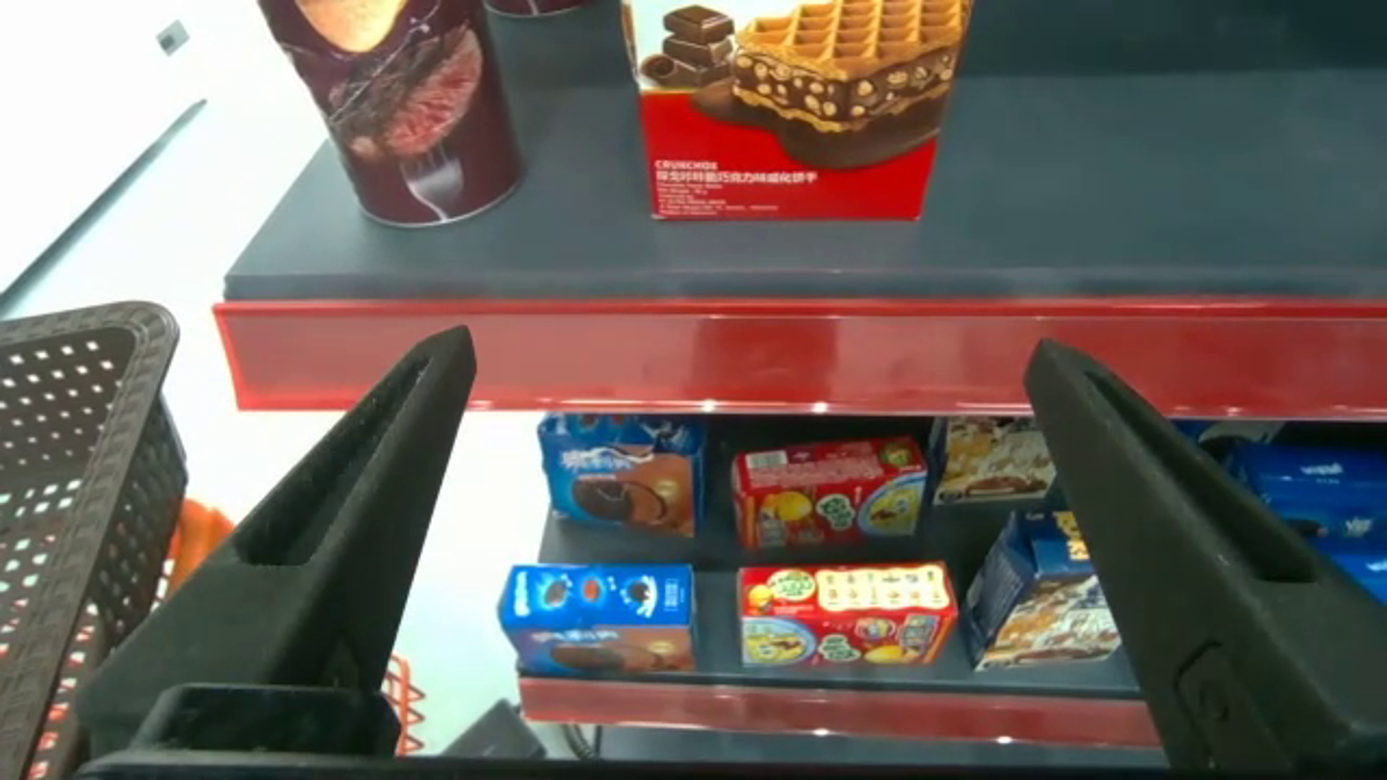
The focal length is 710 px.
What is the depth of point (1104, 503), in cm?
10.1
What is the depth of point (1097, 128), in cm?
28.1
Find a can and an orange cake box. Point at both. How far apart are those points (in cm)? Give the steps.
Can: pixel (393, 57), depth: about 21.7 cm
Orange cake box: pixel (870, 614), depth: about 49.5 cm
Offset in the image plane: about 33.5 cm
Depth offset = 49.5 - 21.7 = 27.8 cm
Distance = sqrt(offset in the image plane^2 + depth offset^2) = sqrt(33.5^2 + 27.8^2) = 43.5 cm
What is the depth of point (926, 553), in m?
0.612
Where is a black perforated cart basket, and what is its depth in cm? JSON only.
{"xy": [94, 475], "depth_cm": 26.9}
